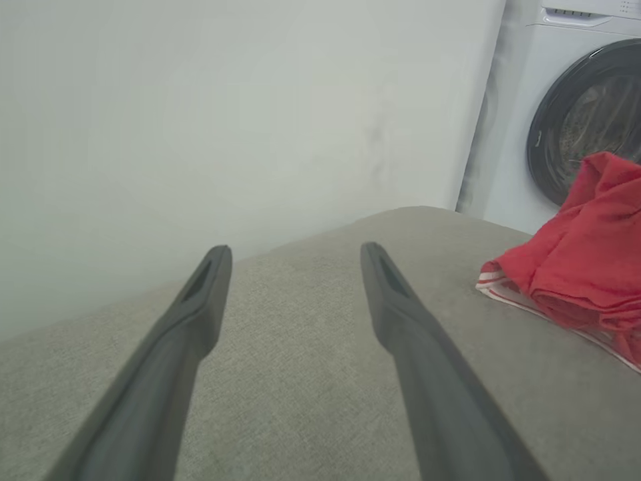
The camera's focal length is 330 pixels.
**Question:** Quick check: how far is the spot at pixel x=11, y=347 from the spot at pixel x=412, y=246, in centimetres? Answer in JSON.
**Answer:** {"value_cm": 44.0}

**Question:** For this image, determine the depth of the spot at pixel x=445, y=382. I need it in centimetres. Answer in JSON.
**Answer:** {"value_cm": 6.2}

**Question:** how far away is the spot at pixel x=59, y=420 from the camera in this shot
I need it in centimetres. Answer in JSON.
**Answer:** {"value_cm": 19.6}

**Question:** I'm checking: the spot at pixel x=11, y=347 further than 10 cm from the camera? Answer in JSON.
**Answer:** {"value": true}

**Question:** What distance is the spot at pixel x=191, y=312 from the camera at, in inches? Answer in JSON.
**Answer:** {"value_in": 3.1}

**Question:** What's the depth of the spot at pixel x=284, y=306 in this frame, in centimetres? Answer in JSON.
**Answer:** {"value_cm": 31.6}

